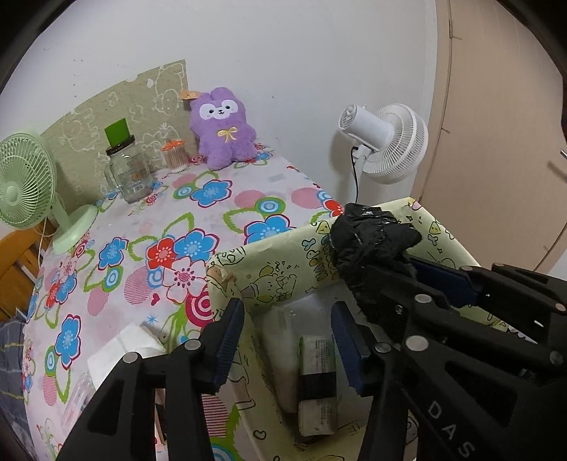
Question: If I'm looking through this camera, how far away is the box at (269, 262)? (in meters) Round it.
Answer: That's 0.16 meters.

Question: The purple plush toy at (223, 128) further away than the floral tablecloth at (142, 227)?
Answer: Yep.

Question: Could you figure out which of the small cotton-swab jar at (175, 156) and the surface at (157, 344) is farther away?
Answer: It's the small cotton-swab jar at (175, 156).

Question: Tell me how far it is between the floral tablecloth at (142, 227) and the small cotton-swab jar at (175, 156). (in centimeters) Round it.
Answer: I get 21 centimeters.

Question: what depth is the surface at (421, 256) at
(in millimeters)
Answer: It's 181 millimeters away.

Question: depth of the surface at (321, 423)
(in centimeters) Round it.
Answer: Its depth is about 10 centimeters.

